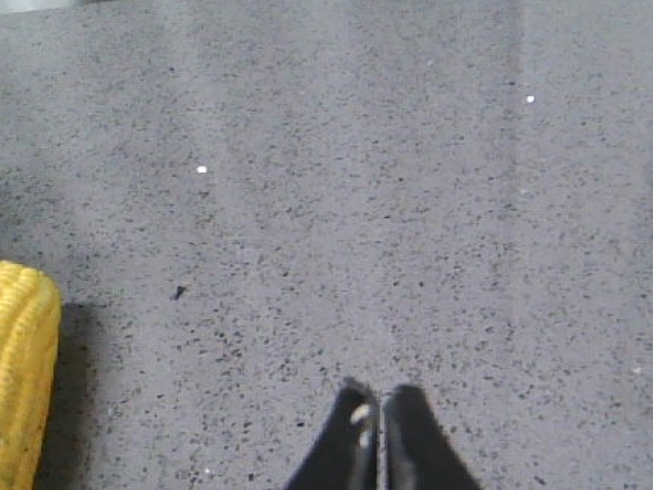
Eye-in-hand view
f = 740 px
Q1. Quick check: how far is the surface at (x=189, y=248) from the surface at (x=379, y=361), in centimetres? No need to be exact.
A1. Best guess: 12 centimetres.

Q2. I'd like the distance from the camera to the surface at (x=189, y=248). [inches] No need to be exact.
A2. I'd estimate 15 inches.

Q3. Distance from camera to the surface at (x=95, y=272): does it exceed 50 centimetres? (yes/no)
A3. No

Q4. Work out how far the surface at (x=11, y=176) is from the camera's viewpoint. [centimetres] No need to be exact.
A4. Depth: 44 centimetres.

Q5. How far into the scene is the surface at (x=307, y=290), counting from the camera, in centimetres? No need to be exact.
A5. Around 34 centimetres.

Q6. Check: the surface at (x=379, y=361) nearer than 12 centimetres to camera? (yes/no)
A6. No

